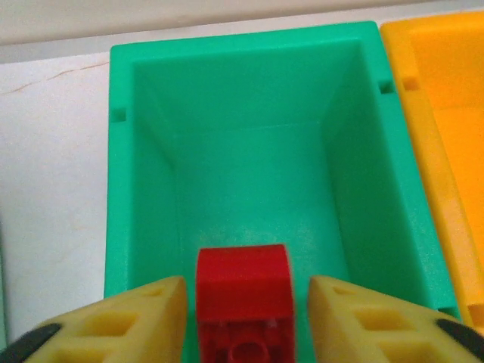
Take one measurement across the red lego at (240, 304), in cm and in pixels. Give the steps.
Physical size ≈ 2.8 cm
Edges: (196, 306), (294, 303)
Apparent size = √((294 - 196)² + (306 - 303)²) = 98 px
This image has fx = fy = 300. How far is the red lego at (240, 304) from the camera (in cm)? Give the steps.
Depth = focal length × physical size / apparent size = 300 × 2.8 / 98 = 8.6 cm
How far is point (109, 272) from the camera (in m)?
0.104
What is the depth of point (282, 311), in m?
0.085
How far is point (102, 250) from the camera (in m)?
0.182
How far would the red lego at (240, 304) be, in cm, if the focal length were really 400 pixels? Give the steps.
Depth = focal length × physical size / apparent size = 400 × 2.8 / 98 = 11.4 cm
